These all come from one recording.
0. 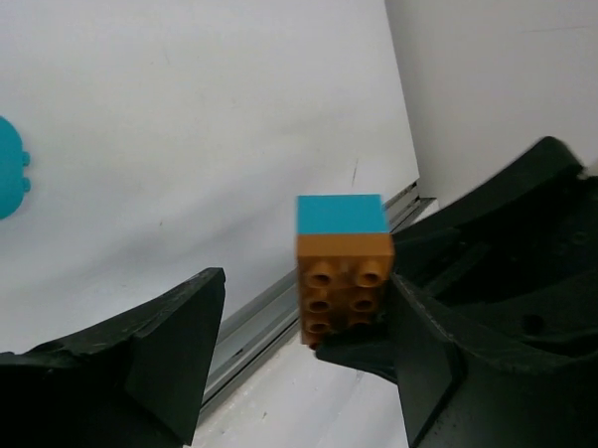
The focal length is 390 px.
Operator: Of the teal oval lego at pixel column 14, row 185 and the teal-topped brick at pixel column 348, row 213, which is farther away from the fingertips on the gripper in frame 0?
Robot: teal oval lego
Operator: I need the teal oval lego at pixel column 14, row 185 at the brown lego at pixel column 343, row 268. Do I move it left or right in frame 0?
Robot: right
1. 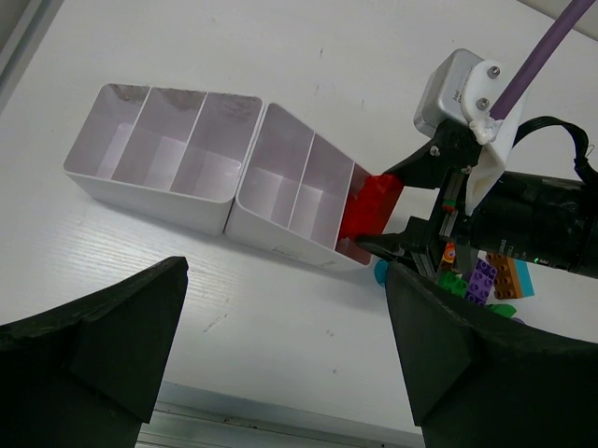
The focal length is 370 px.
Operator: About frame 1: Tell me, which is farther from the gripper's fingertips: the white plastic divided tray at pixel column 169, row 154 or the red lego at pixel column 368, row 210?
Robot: white plastic divided tray
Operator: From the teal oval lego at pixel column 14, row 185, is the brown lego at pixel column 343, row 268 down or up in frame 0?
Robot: down
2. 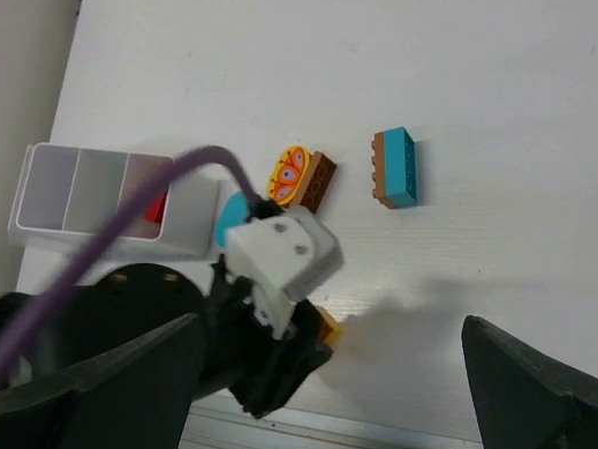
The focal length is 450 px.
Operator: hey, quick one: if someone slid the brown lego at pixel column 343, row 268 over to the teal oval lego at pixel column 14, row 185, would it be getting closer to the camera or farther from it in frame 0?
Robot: farther
